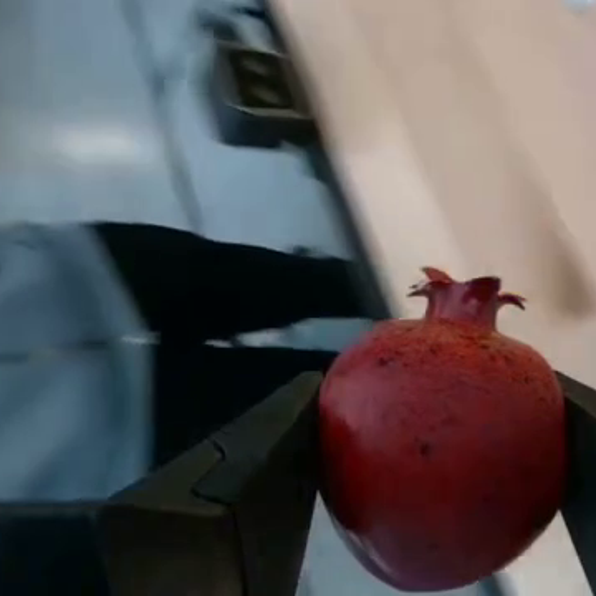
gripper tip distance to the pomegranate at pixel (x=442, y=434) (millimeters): 28
